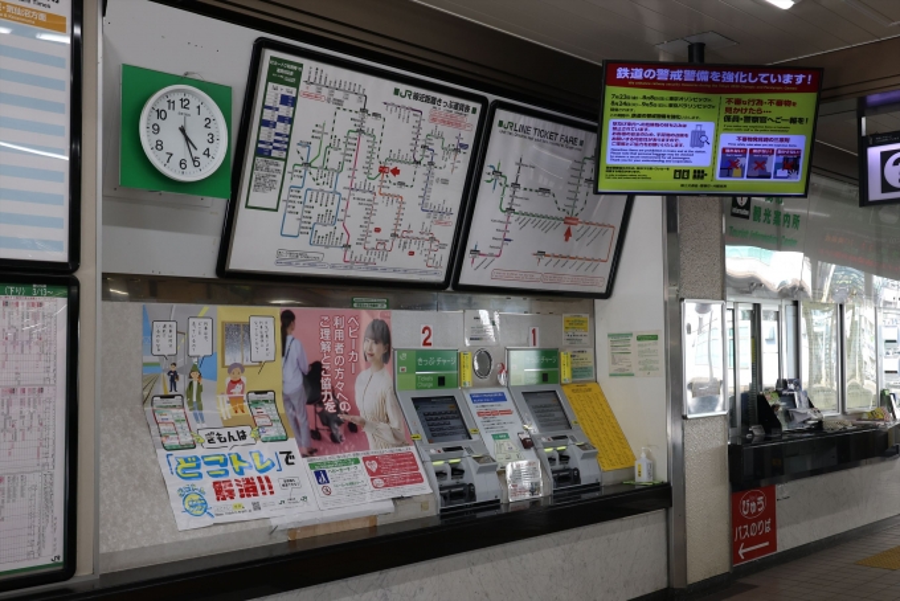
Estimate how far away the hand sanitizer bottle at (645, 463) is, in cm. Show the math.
Edges: (644, 446), (644, 483)
Real span ≈ 23.2 cm
Span in the image = 483 - 446 = 37 px
Focal length ≈ 860 px
Depth = focal length · real span / span in the image = 860 · 23.2 / 37 = 539.2 cm
